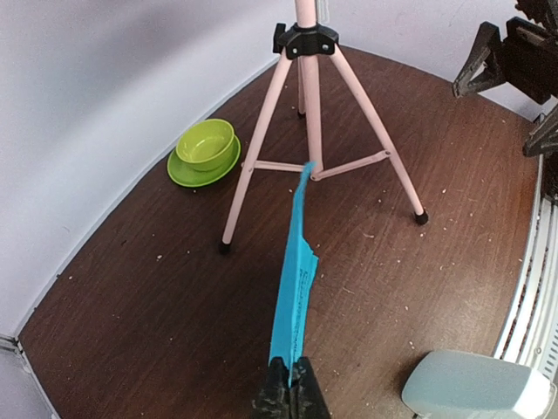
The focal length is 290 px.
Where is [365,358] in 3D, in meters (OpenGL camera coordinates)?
(0.106, -0.186, -0.352)

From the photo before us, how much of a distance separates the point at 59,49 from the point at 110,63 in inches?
4.04

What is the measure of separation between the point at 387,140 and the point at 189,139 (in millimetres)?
377

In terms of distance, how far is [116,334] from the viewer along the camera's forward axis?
401 mm

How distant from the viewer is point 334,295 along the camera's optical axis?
0.40 m

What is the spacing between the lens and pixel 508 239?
404 millimetres

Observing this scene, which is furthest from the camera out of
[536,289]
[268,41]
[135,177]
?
[268,41]

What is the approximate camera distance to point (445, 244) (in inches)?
16.43

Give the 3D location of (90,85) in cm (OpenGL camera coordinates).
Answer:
(-34.3, 23.3, -39.8)

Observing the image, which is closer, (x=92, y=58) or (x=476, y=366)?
(x=476, y=366)

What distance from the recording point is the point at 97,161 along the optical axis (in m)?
0.48

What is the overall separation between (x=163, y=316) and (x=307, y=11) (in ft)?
1.46

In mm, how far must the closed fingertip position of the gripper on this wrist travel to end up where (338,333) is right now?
308

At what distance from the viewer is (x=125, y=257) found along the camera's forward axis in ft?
1.55

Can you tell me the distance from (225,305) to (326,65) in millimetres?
626

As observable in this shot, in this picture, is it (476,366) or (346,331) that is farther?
(346,331)

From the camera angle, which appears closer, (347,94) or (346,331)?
(346,331)

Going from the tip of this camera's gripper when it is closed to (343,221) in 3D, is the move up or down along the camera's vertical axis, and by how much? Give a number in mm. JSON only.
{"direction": "up", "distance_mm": 49}

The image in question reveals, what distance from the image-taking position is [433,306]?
0.37 metres

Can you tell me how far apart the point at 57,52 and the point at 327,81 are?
57.9 cm

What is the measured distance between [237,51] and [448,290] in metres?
0.68

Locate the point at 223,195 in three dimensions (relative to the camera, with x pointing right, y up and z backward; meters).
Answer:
(-0.112, 0.042, -0.515)

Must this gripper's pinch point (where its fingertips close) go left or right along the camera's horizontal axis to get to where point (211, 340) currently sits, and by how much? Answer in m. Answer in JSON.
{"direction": "left", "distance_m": 0.109}

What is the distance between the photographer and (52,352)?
1.274 ft

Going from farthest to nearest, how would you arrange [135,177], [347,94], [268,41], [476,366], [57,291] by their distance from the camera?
[268,41], [347,94], [135,177], [57,291], [476,366]

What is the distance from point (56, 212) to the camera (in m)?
0.44

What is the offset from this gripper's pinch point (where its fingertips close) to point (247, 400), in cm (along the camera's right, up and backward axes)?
(-5.4, -19.0, -24.7)
